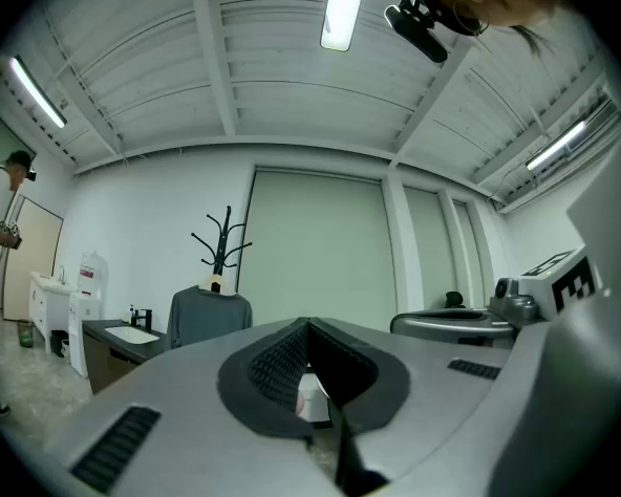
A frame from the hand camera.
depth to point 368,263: 1.58 metres
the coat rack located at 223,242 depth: 0.96 metres
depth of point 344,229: 1.64 metres
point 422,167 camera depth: 1.71 metres
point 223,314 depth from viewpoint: 0.79 metres
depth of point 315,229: 1.59 metres
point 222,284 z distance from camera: 0.86 metres
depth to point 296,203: 1.63 metres
